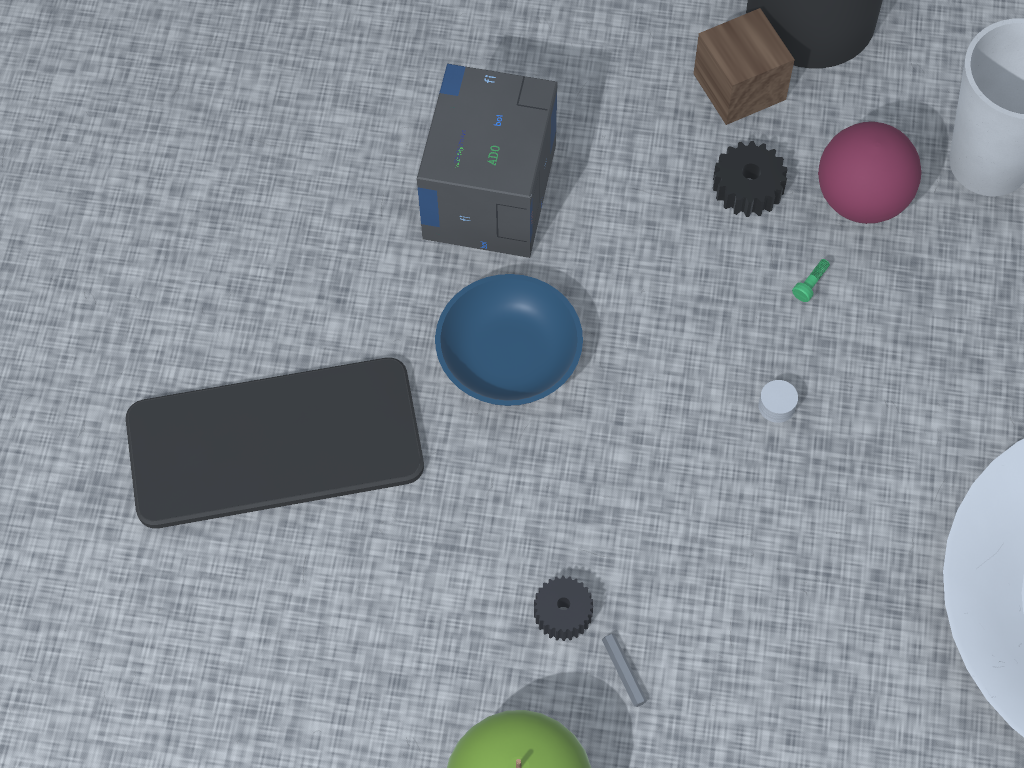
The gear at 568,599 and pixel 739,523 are 10 centimeters apart.
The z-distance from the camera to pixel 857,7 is 110 centimeters.
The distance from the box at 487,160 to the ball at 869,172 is 21 centimeters.
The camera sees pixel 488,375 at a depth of 106 centimeters.
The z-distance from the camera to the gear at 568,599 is 99 centimeters.
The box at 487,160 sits 104 centimeters from the camera.
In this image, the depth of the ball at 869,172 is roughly 106 centimeters.
